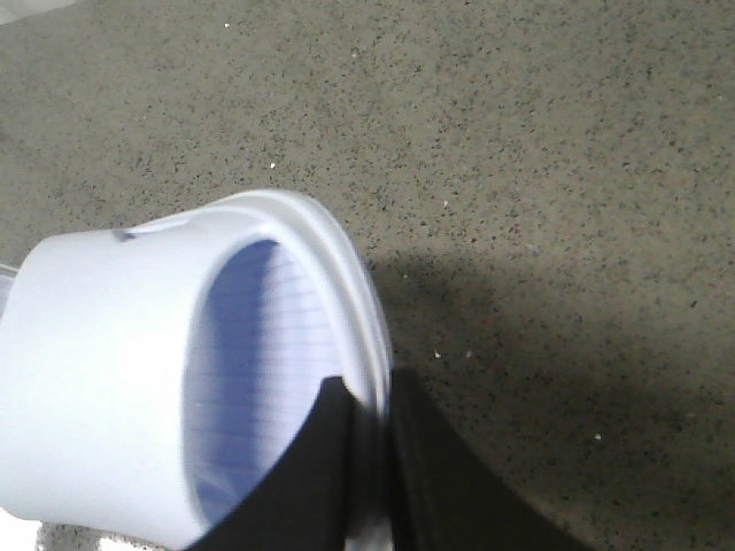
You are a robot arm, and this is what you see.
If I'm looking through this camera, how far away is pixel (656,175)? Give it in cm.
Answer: Depth: 27.4 cm.
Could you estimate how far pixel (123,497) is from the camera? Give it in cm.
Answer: I'd estimate 12.4 cm.
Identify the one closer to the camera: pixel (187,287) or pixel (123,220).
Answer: pixel (187,287)
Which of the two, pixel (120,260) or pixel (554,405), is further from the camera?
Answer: I think pixel (554,405).
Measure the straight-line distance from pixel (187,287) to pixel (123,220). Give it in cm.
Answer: ~32.1 cm
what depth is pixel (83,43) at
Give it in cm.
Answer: I'd estimate 56.0 cm.
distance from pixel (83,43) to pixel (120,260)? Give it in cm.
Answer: Around 52.2 cm, point to point.
